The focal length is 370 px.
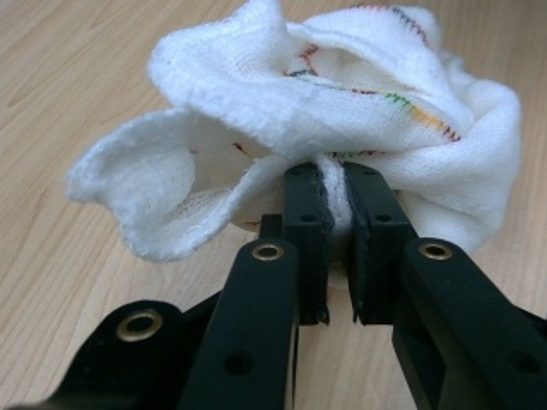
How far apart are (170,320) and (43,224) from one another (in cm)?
14.7

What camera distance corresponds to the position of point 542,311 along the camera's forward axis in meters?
0.127

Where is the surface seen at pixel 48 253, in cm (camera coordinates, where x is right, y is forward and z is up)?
(-9.8, 17.0, -2.1)

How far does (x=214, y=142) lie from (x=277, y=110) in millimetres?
21

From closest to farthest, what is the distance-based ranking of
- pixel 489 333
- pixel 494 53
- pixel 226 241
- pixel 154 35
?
1. pixel 489 333
2. pixel 226 241
3. pixel 494 53
4. pixel 154 35

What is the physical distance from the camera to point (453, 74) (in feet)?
0.392

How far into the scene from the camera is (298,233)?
7.8 centimetres

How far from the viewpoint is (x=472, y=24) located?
213 mm

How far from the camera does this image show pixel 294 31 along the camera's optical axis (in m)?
0.115

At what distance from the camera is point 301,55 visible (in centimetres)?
11.6

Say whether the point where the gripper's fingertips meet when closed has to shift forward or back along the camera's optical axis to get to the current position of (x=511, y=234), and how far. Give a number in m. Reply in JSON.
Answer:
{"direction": "forward", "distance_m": 0.037}

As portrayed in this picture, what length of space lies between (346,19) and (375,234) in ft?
0.260

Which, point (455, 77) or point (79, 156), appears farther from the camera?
point (79, 156)

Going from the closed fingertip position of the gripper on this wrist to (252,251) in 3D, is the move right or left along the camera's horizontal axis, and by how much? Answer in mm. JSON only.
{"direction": "left", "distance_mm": 18}

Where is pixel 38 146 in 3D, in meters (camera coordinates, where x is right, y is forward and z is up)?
(-0.123, 0.206, 0.031)

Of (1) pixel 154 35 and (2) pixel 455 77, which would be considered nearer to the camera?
(2) pixel 455 77

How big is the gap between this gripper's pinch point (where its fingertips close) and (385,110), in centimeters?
2.8

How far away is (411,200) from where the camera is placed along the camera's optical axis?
110 mm

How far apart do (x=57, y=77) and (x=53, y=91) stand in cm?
1.2

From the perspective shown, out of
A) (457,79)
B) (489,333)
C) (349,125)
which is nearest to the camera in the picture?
(489,333)

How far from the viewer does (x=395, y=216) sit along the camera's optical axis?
0.078 metres

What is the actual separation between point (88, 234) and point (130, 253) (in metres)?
0.024

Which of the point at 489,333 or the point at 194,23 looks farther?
the point at 194,23

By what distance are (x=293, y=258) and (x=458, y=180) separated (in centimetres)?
5.6

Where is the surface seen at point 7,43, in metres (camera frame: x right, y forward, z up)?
(-0.175, 0.259, 0.107)

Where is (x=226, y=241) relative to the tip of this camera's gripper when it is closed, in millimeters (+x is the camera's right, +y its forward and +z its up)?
(-33, 53, -20)

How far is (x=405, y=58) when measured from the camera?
11.0 centimetres
